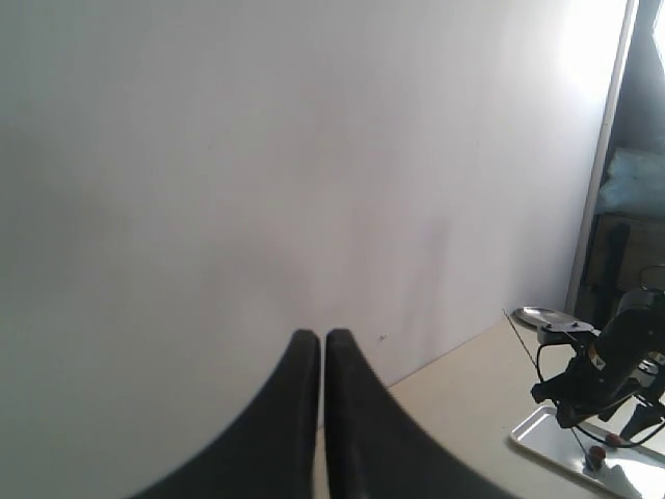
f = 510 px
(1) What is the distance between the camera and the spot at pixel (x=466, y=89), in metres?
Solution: 0.97 m.
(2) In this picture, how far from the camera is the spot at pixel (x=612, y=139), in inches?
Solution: 64 in.
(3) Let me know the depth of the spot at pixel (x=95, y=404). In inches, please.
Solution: 23 in.
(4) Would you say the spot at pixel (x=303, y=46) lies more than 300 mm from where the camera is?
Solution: Yes.
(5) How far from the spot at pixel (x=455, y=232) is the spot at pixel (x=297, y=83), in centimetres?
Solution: 54 cm.
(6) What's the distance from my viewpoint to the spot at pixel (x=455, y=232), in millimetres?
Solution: 1073 mm.
